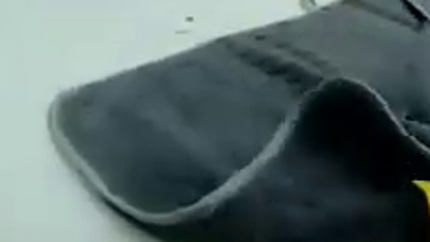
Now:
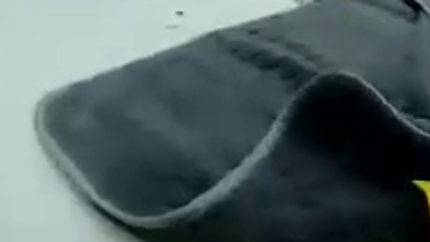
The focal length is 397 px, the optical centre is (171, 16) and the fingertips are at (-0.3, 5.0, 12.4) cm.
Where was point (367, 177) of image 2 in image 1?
[369, 179]
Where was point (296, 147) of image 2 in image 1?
[303, 149]
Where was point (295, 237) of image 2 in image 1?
[300, 235]
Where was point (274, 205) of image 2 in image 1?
[281, 204]
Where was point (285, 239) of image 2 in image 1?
[292, 237]
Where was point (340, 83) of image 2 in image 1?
[346, 88]
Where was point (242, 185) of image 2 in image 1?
[250, 184]
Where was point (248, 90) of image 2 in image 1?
[256, 94]
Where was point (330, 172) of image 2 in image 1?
[333, 173]
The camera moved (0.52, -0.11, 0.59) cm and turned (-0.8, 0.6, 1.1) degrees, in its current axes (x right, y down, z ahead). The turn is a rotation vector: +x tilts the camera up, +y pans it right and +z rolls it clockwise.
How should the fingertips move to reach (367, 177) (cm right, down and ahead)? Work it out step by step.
In image 1: (369, 179)
Lens distortion: too large to triangulate
Estimated depth ≈ 18.3 cm
Right of the camera ≈ 10.6 cm
Down from the camera ≈ 8.7 cm
From the fingertips = (right, down, depth) - fingertips = (10.6, 8.7, 18.3) - (-0.3, 5.0, 12.4) = (10.9, 3.7, 5.9) cm
Would closing now pinch that exact spot? no
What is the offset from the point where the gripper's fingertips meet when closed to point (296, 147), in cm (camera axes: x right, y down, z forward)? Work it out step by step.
In image 1: (303, 149)
Lens distortion: too large to triangulate
Estimated depth ≈ 21.4 cm
Right of the camera ≈ 7.3 cm
Down from the camera ≈ 7.6 cm
From the fingertips = (right, down, depth) - fingertips = (7.3, 7.6, 21.4) - (-0.3, 5.0, 12.4) = (7.6, 2.6, 9.0) cm
Would closing now pinch that exact spot? no
